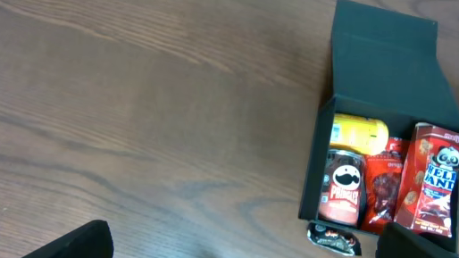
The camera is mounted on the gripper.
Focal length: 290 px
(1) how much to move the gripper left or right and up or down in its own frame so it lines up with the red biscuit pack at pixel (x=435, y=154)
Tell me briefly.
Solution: Go 10.6 inches to the right and 5.1 inches down.
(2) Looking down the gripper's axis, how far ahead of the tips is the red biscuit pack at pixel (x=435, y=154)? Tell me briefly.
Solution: Close to 10.9 inches.
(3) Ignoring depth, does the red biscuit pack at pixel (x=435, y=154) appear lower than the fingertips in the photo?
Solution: No.
